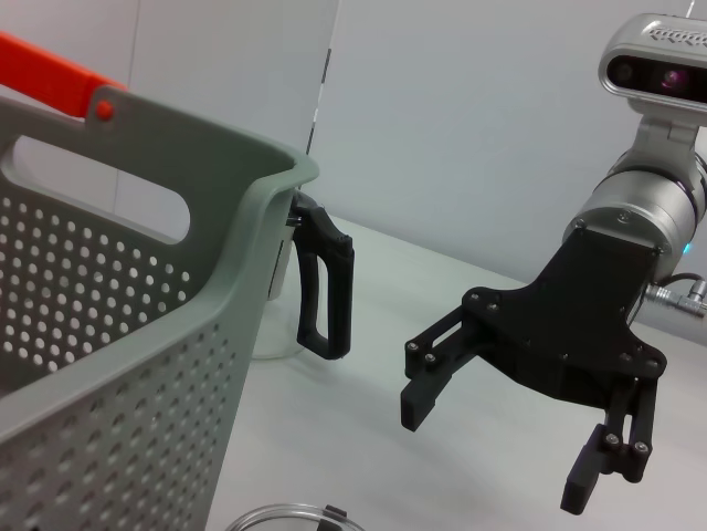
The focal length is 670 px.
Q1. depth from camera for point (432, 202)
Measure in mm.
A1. 864 mm.

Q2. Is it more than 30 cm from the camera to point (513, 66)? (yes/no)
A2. yes

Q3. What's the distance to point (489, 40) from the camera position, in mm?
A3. The depth is 790 mm.

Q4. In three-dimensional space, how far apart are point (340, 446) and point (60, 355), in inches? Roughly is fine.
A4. About 7 in.

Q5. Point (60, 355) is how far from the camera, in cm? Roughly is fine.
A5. The depth is 36 cm.

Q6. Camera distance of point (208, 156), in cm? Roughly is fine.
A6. Its depth is about 30 cm.

